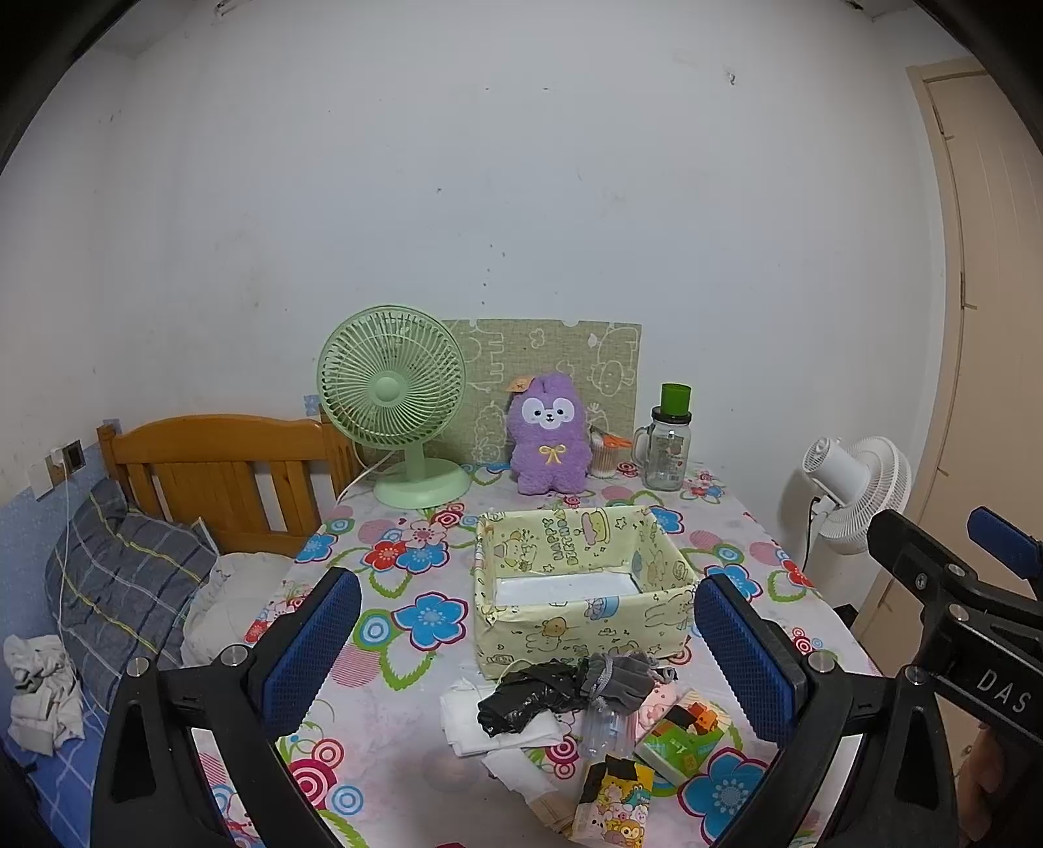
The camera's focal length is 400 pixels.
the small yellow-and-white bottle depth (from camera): small yellow-and-white bottle not visible
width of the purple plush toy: 13.7 cm
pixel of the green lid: <676, 399>
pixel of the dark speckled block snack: no dark speckled block snack in view
